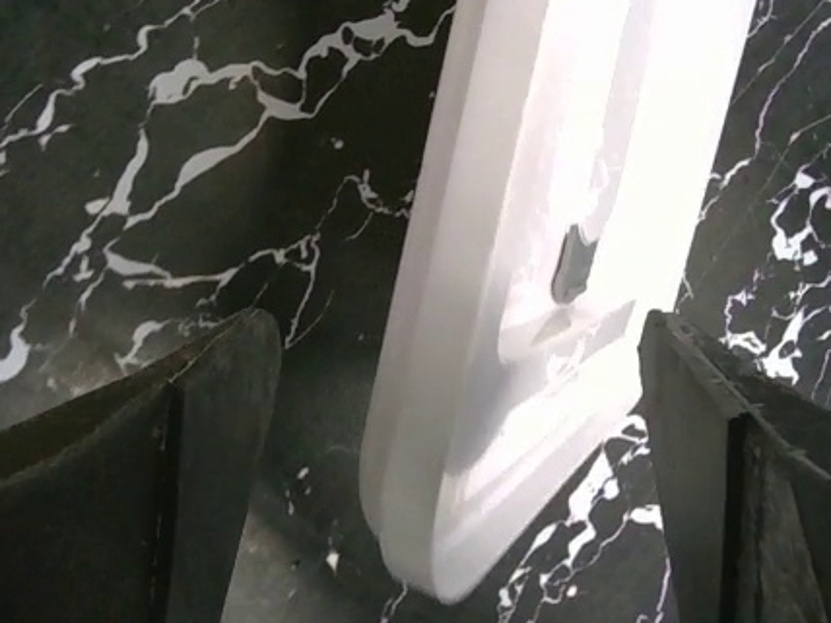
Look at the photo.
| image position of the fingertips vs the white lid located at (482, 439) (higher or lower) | higher |
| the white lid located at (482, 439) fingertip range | 28 mm |
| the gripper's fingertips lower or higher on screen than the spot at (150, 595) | higher |
